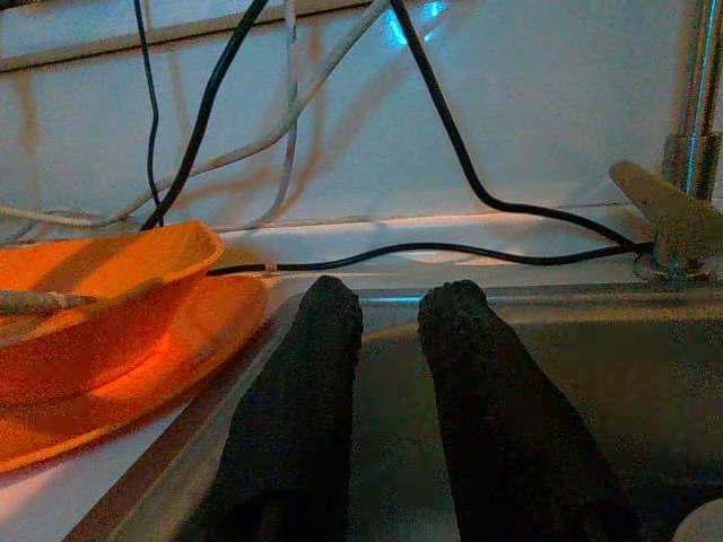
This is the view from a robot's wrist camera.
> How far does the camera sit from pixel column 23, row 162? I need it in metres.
0.420m
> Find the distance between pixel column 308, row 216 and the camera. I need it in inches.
15.1in
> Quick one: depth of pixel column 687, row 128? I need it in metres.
0.256m
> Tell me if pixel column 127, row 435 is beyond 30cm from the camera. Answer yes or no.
no
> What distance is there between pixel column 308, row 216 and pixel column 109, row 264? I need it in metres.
0.156m
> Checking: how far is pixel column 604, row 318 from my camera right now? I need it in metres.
0.257m
